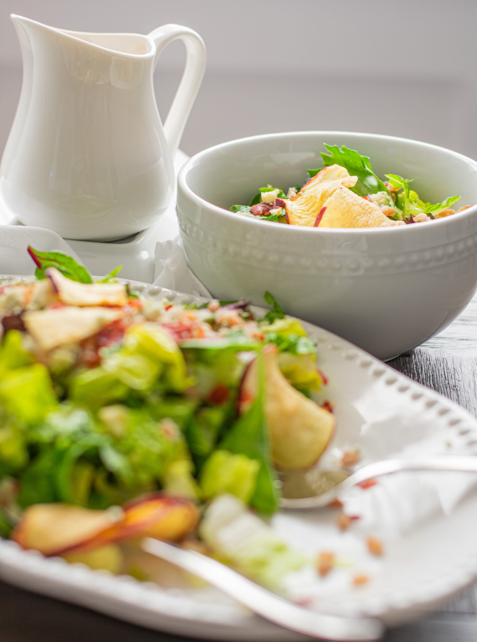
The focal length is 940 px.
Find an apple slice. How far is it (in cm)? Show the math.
Pixel: (104, 525)
Edge pixels: (11, 535), (198, 515)
Size in pixels = sqrt((198 - 11)^2 + (535 - 515)^2) = 188 px
Physical size: about 6.1 cm
Distance = focal length * physical size / size in pixels = 940 * 6.1 / 188 = 30.5 cm
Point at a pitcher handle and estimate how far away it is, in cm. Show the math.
Pixel: (187, 78)
Edge pixels: (173, 156), (183, 27)
Size in pixels = sqrt((183 - 173)^2 + (156 - 27)^2) = 129 px
Physical size: about 7.4 cm
Distance = focal length * physical size / size in pixels = 940 * 7.4 / 129 = 53.9 cm
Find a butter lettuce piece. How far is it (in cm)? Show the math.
Pixel: (255, 446)
Edge pixels: (258, 353), (264, 513)
Size in pixels = sqrt((264 - 258)^2 + (513 - 353)^2) = 160 px
Physical size: about 5.6 cm
Distance = focal length * physical size / size in pixels = 940 * 5.6 / 160 = 32.9 cm
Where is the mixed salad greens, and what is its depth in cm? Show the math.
Pixel: (346, 196)
Edge pixels: (232, 206), (467, 206)
Size in pixels = 467 - 232 = 235 px
Physical size: about 11.3 cm
Distance = focal length * physical size / size in pixels = 940 * 11.3 / 235 = 45.2 cm
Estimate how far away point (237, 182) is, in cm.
48.6
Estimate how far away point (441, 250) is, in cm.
39.6
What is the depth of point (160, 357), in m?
0.335
